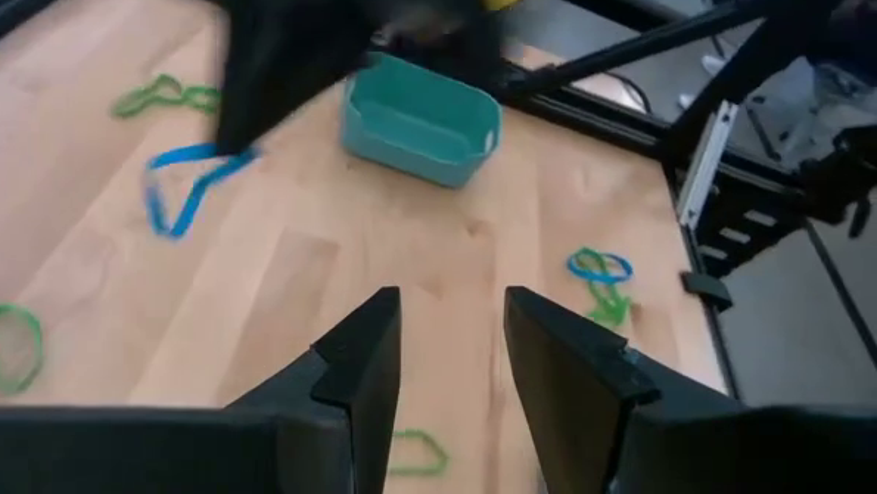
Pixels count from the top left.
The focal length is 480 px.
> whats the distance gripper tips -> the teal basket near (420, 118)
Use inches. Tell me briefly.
The gap from the gripper tips to the teal basket near (420, 118) is around 17.4 in.
